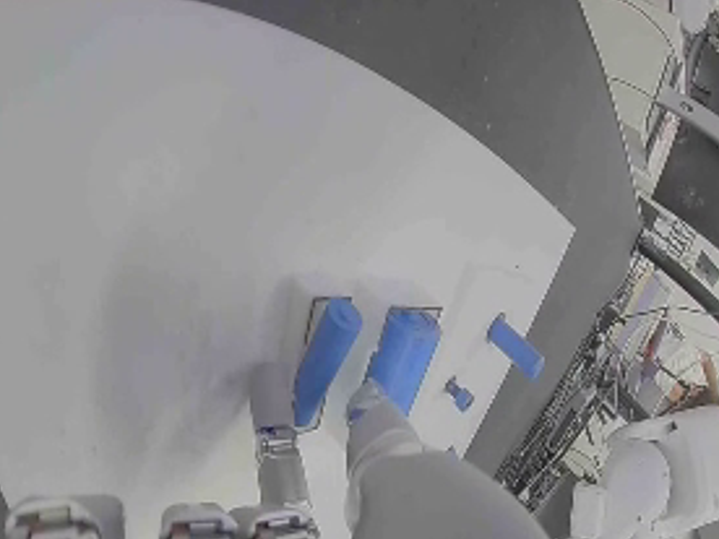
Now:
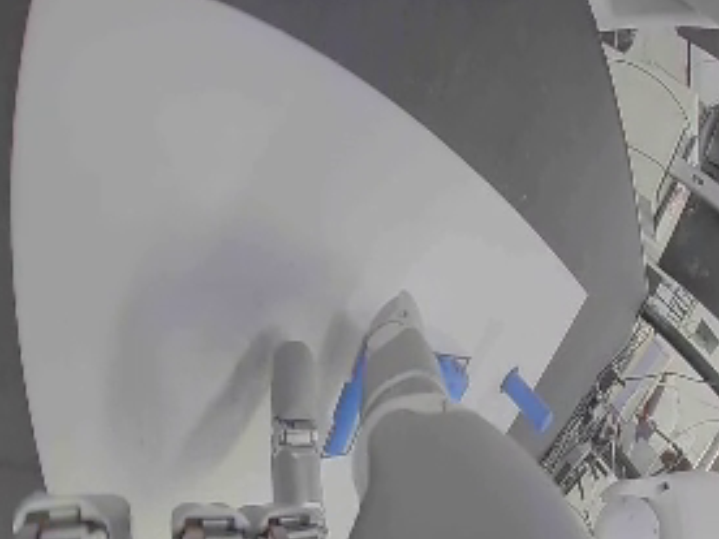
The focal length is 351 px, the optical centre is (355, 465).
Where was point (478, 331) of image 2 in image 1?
[452, 279]
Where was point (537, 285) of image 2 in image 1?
[516, 223]
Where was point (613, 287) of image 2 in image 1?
[603, 221]
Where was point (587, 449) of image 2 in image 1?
[591, 393]
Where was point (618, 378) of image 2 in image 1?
[619, 317]
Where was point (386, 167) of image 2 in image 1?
[315, 114]
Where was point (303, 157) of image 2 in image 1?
[215, 121]
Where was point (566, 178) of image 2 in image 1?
[536, 103]
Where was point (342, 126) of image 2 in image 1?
[255, 79]
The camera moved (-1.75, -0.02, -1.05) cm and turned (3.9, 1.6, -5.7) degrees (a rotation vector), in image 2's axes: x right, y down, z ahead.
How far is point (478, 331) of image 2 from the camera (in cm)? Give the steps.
Match in image 1: (452, 279)
Lens distortion: too large to triangulate
Estimated depth ≈ 19.8 cm
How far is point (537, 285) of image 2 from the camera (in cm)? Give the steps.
Match in image 1: (516, 223)
Lens distortion: too large to triangulate
Estimated depth ≈ 21.2 cm
